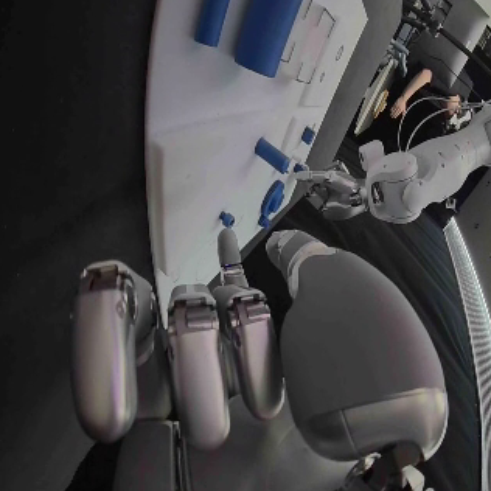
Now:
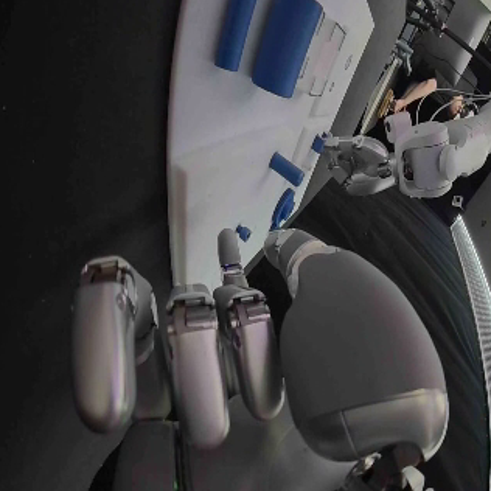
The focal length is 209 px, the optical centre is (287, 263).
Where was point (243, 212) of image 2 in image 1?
[227, 198]
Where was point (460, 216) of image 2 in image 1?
[454, 219]
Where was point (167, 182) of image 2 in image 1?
[145, 161]
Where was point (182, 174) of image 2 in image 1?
[160, 152]
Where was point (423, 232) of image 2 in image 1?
[416, 233]
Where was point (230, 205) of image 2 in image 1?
[213, 190]
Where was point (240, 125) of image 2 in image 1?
[223, 107]
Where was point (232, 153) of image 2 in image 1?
[213, 133]
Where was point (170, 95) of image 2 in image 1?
[148, 71]
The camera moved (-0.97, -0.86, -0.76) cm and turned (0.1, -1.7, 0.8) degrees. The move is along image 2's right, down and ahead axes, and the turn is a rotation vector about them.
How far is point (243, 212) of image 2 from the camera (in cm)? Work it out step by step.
Match in image 1: (227, 198)
Lens distortion: too large to triangulate
Estimated depth ≈ 21.9 cm
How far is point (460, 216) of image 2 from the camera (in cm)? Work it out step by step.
Match in image 1: (454, 219)
Lens distortion: too large to triangulate
Estimated depth ≈ 238.9 cm
